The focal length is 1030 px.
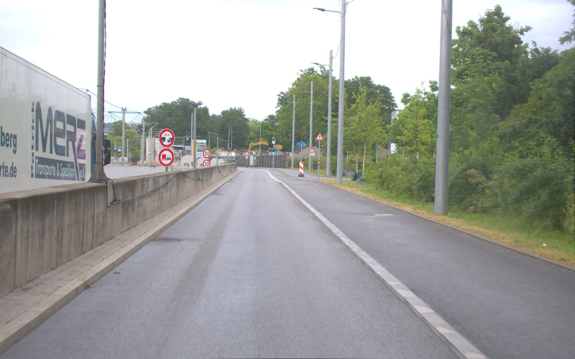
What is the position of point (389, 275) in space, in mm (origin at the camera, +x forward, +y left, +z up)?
(12769, -1291, -1231)

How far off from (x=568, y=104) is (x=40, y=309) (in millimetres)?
25397

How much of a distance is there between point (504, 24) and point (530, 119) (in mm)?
13139

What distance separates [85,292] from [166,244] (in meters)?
5.98

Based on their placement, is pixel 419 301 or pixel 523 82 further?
pixel 523 82

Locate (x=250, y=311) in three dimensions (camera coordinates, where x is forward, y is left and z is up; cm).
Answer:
(982, 34, -130)

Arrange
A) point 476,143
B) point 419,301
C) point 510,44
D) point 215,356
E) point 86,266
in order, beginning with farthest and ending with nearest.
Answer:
point 510,44
point 476,143
point 86,266
point 419,301
point 215,356

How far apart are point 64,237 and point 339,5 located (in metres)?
47.6

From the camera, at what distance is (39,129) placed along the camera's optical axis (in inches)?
761

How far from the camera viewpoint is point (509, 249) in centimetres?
1603

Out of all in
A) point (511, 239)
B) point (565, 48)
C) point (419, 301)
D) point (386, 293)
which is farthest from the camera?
point (565, 48)

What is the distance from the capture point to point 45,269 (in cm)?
1162

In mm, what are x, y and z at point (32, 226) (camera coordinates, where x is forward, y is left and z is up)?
(10859, 2680, -532)

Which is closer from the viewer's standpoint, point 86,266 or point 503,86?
point 86,266

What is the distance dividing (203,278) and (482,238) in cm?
711

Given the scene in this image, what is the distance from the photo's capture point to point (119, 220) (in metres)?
17.4

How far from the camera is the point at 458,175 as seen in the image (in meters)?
28.4

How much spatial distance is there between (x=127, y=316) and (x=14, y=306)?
1016 mm

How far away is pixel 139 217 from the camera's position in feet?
66.0

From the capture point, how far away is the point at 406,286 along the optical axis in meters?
11.6

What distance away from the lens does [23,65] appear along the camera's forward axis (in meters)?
18.0

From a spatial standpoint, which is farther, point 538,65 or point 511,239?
point 538,65

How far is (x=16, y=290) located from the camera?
10120 mm
